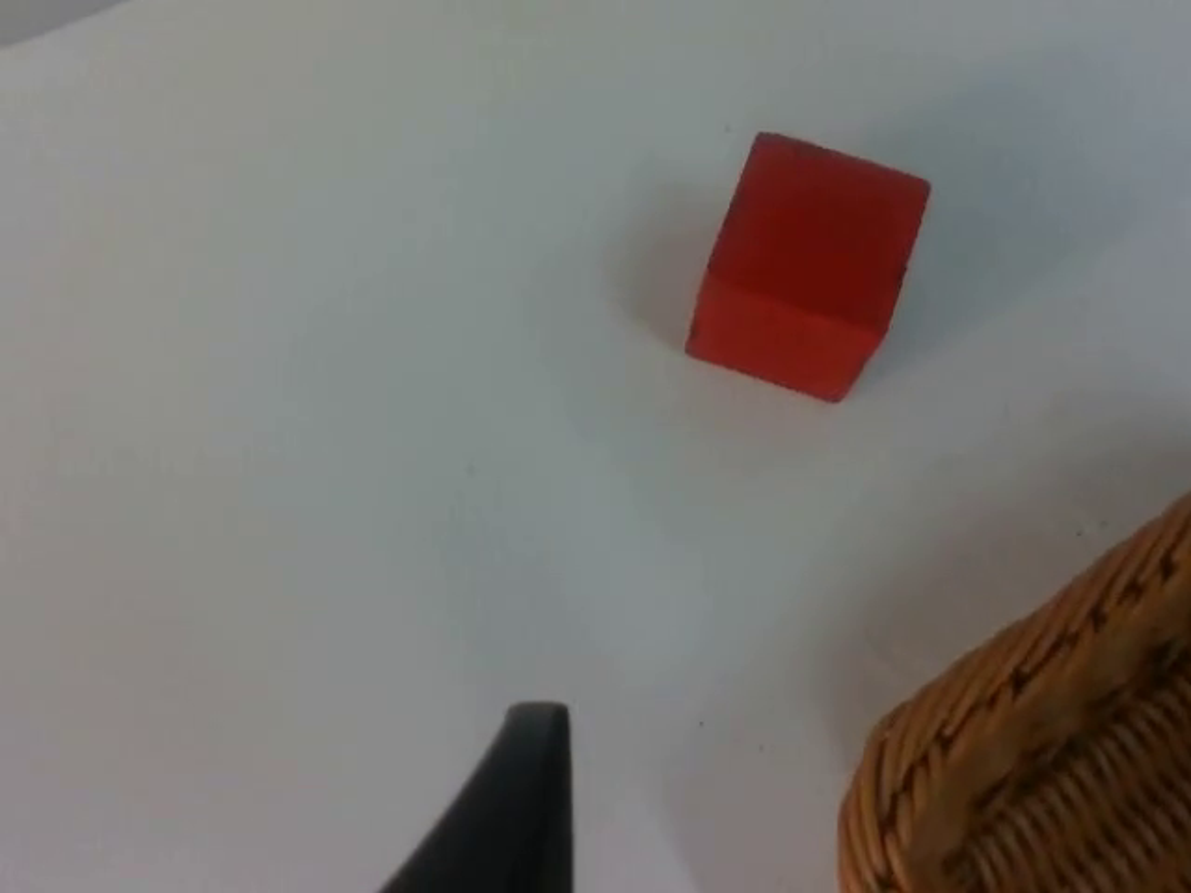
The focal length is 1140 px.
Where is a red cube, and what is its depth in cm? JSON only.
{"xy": [808, 261], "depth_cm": 29.6}
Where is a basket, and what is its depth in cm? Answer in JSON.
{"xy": [1031, 773], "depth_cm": 29.1}
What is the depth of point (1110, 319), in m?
0.351
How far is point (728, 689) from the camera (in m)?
0.307
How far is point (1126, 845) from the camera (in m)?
0.287
